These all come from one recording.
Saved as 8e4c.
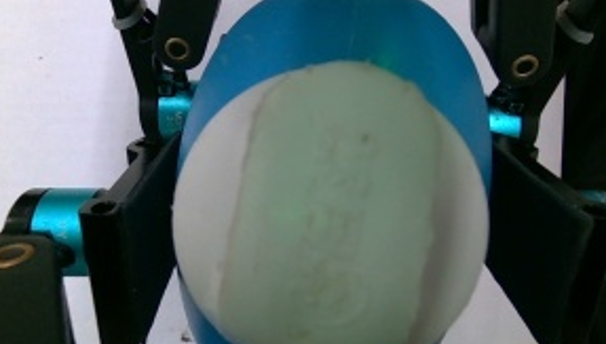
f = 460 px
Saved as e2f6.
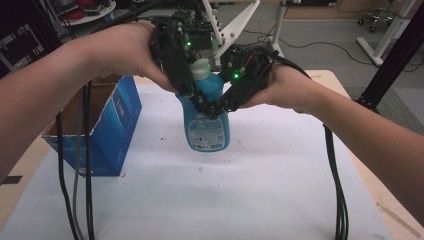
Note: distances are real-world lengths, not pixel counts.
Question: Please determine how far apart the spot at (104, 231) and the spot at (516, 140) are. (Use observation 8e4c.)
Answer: 0.096 meters

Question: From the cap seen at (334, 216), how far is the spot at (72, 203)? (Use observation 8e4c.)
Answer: 0.048 meters

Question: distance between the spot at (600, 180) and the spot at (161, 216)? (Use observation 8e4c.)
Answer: 0.355 meters

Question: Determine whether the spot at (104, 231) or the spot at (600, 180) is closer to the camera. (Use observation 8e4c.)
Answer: The spot at (104, 231)

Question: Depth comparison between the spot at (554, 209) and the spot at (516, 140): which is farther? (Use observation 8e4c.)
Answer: The spot at (516, 140)

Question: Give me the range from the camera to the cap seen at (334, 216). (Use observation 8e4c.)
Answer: 0.059 meters

